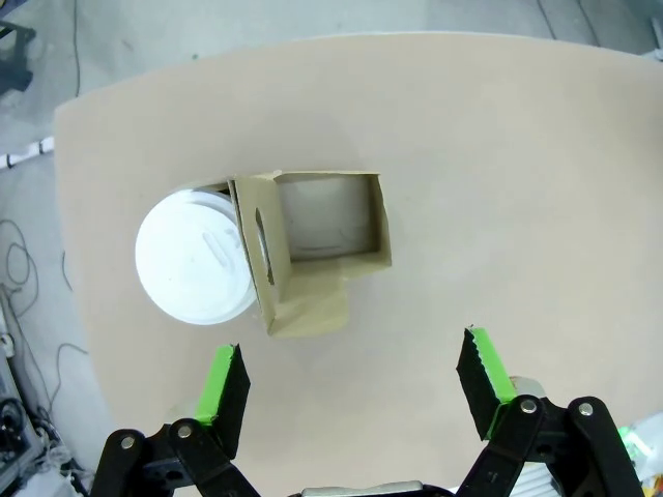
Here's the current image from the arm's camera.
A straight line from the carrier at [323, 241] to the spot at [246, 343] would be 5.9 in long.
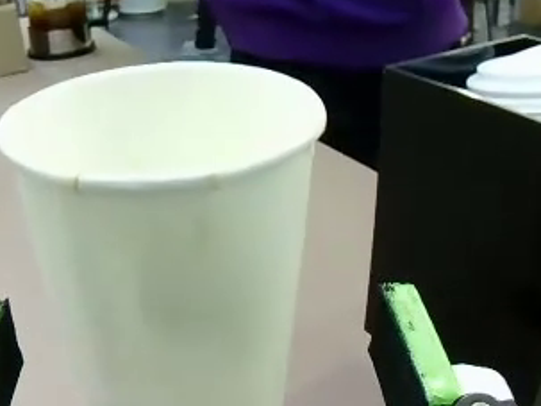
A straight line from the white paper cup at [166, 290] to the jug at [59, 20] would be 30.5 in long.
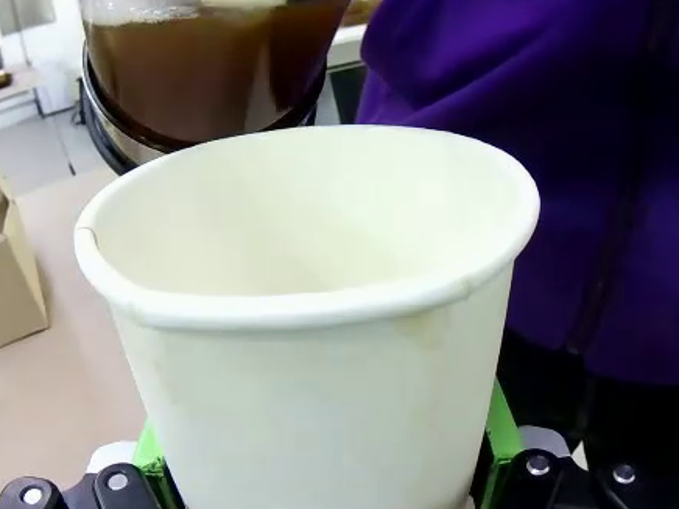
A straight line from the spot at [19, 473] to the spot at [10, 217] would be 8.8 in long.
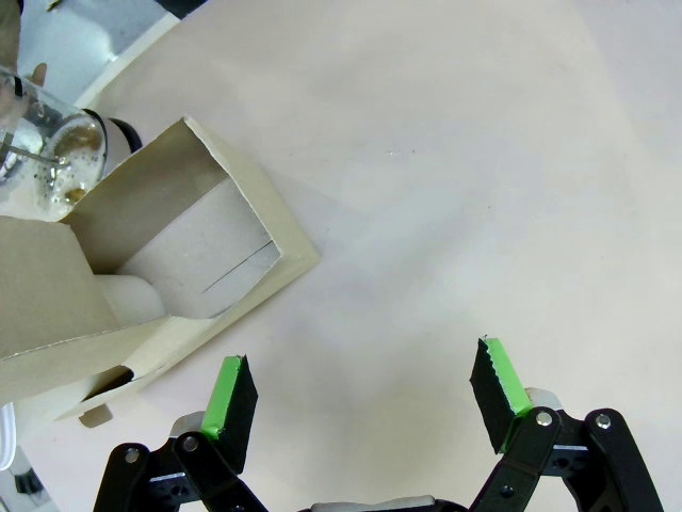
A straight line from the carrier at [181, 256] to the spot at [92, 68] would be 8.9 in long.
